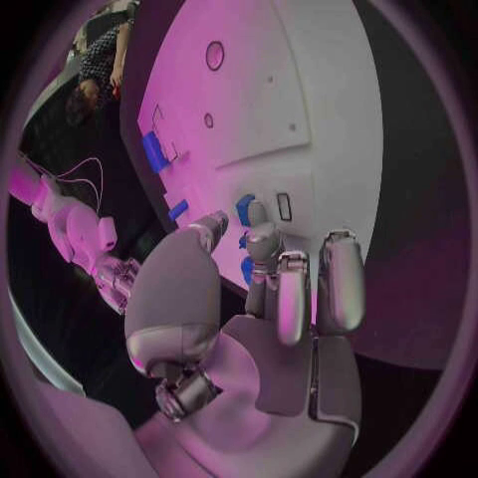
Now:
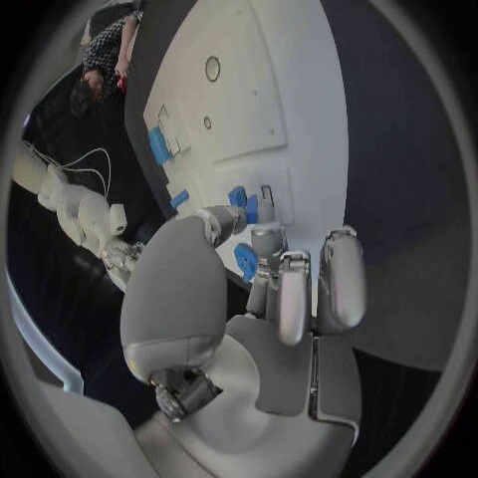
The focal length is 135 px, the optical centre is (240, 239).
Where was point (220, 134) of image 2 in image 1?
[225, 133]
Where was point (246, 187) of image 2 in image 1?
[257, 195]
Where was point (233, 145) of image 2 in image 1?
[241, 145]
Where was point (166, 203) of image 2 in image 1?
[165, 215]
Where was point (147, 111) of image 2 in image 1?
[142, 115]
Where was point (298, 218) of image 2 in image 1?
[319, 230]
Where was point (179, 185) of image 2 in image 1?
[178, 195]
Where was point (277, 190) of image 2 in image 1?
[296, 198]
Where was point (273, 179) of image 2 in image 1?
[292, 185]
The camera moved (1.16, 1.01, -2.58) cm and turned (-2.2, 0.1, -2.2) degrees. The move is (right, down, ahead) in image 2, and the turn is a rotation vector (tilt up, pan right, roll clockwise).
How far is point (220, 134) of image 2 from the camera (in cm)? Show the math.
Match in image 1: (225, 133)
Lens distortion: too large to triangulate
Depth by eye: about 13.7 cm
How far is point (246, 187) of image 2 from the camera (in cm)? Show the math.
Match in image 1: (257, 195)
Lens distortion: too large to triangulate
Depth by eye: about 15.8 cm
